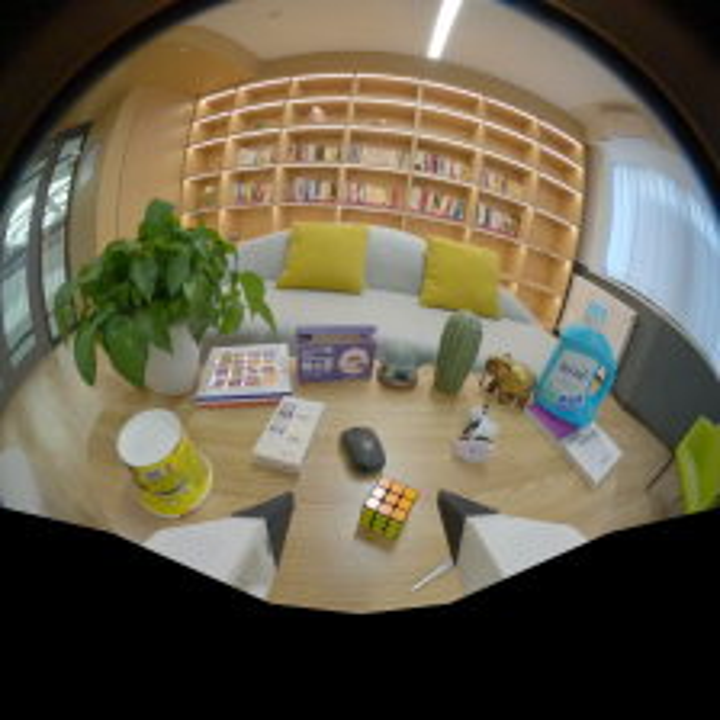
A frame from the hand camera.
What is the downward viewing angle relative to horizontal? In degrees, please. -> 31
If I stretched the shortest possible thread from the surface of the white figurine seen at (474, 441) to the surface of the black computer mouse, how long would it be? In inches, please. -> 4.9
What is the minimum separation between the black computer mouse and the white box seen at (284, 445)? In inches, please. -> 1.7
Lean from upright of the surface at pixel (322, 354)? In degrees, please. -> 4
